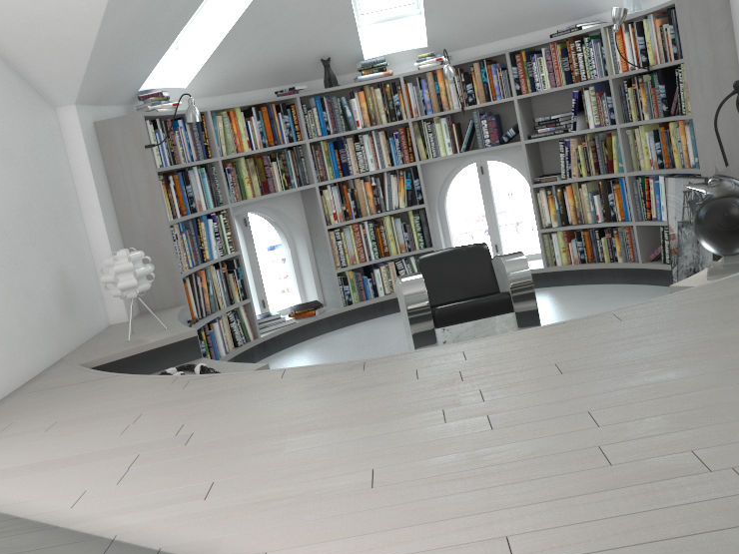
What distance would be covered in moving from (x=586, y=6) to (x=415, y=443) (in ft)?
18.0

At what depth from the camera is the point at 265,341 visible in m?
7.21

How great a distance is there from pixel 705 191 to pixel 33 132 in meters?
3.84

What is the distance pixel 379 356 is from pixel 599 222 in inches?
164

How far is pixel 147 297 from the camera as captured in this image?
20.4 feet

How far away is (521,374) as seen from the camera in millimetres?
2974

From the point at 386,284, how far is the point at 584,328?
15.0 ft

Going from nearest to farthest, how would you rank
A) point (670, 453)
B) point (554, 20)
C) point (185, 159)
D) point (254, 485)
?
point (670, 453)
point (254, 485)
point (185, 159)
point (554, 20)

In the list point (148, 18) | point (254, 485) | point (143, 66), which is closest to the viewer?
point (254, 485)

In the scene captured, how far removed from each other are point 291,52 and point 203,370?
361cm

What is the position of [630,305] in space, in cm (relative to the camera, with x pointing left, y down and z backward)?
(-106, 12, -359)

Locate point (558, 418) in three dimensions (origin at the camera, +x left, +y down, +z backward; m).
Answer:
(-0.53, 0.40, -2.50)

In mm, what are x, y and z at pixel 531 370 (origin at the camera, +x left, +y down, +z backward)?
(-547, 316, -2995)

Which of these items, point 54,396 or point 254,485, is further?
point 54,396

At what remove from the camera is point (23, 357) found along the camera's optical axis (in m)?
4.61

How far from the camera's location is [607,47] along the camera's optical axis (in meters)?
6.74

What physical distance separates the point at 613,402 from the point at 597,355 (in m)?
0.49

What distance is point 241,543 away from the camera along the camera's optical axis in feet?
6.92

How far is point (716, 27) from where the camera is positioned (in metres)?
5.84

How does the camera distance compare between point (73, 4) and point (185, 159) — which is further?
point (185, 159)

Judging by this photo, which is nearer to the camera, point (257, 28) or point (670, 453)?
point (670, 453)

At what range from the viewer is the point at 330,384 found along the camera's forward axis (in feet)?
11.0

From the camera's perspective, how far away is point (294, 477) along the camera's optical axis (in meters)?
2.46
